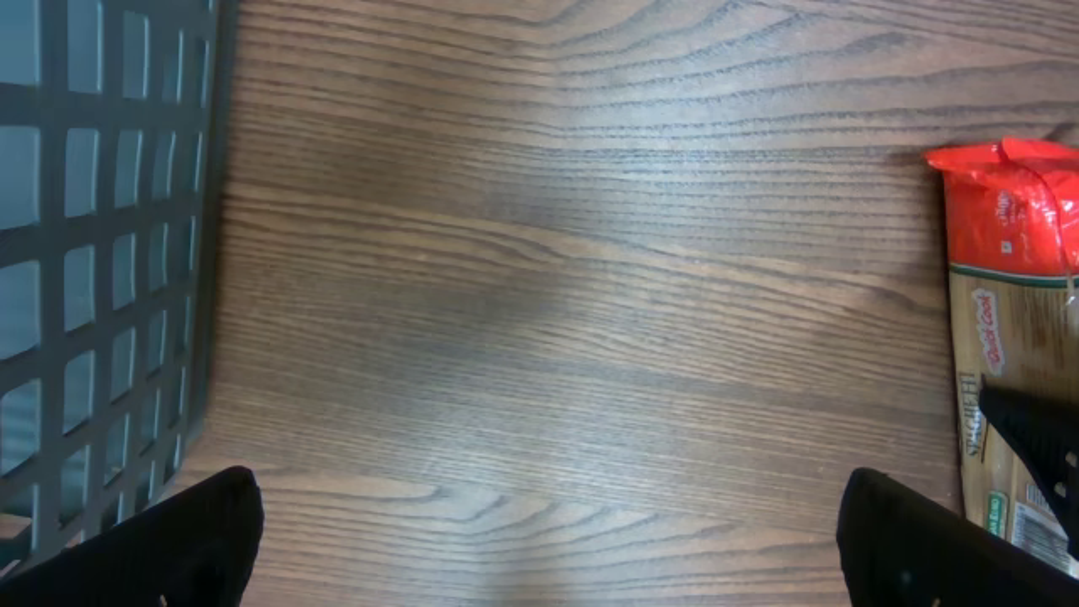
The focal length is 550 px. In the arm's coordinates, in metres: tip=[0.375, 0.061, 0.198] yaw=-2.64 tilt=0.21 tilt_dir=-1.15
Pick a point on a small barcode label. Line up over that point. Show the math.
Small barcode label: at (1039, 537)
Where the gripper would land: (533, 275)
Offset right in the picture ~ 0.259 m
Offset up in the picture ~ -0.123 m
Picture right, in the arm's axes = (cos(yaw), sin(yaw)) = (cos(-2.64), sin(-2.64)) = (-0.877, -0.481)
Picture up, in the arm's axes = (-sin(yaw), cos(yaw)) = (0.481, -0.877)
Move = offset right * picture right + offset up * picture up = 0.259 * (-0.877, -0.481) + (-0.123) * (0.481, -0.877) = (-0.286, -0.017) m
Goal = tip + move = (0.375, 0.061) + (-0.286, -0.017) = (0.089, 0.044) m
Distance to move = sqrt((-0.286)**2 + (-0.017)**2) = 0.287 m
Lined up before moving (within 0.02 m)? 0.287 >= 0.02, so no
